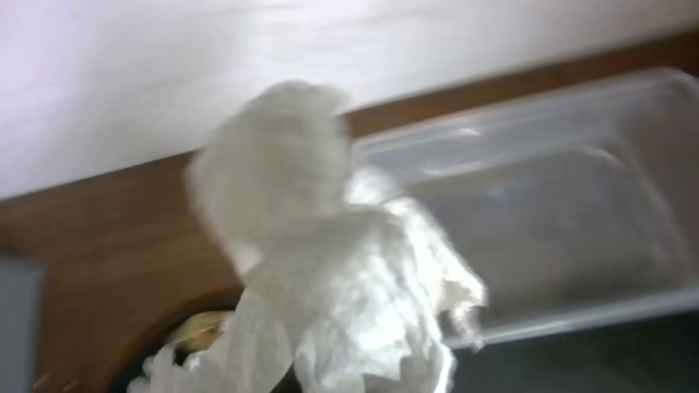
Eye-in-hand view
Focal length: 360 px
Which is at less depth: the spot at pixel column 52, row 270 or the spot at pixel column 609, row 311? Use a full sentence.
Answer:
Depth-wise, of the spot at pixel column 52, row 270 and the spot at pixel column 609, row 311, the nearer is the spot at pixel column 609, row 311.
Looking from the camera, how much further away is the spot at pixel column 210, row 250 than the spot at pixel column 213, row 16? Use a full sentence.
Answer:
The depth of the spot at pixel column 210, row 250 exceeds that of the spot at pixel column 213, row 16 by 10.1 centimetres.
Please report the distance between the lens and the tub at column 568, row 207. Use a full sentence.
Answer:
The tub at column 568, row 207 appears at a camera distance of 36.4 centimetres.
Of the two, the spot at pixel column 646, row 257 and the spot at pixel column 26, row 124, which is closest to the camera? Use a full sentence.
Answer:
In the depth comparison of the spot at pixel column 646, row 257 and the spot at pixel column 26, row 124, the closer one is the spot at pixel column 646, row 257.
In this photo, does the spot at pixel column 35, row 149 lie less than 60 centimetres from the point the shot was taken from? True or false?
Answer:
True.
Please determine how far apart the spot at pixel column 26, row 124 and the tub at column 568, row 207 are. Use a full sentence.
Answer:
The vector from the spot at pixel column 26, row 124 to the tub at column 568, row 207 has a length of 60.4 centimetres.
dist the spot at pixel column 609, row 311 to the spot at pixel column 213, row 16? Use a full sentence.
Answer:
As the crow flies, the spot at pixel column 609, row 311 to the spot at pixel column 213, row 16 is 45.2 centimetres.
